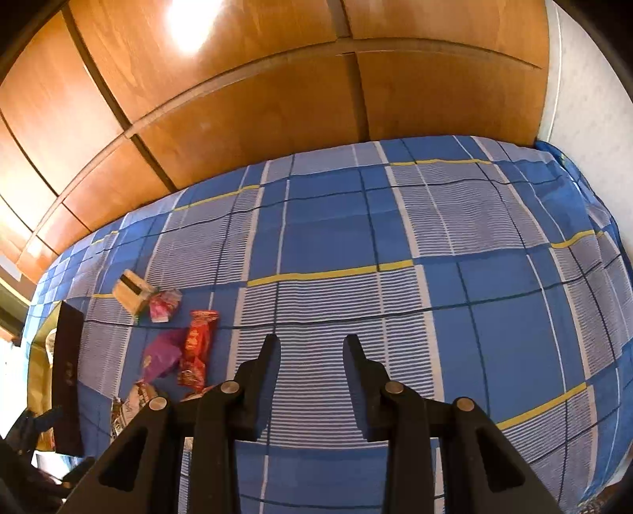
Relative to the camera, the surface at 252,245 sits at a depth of 10.5 inches.
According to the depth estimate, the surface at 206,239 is 11.5 inches from the camera.
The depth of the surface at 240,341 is 8.3 inches.
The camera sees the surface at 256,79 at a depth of 10.1 inches.
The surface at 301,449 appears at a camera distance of 5.9 inches.
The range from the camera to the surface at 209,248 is 11.1 inches.
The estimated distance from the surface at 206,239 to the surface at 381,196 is 8.7 inches.
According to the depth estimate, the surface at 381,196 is 10.2 inches from the camera.
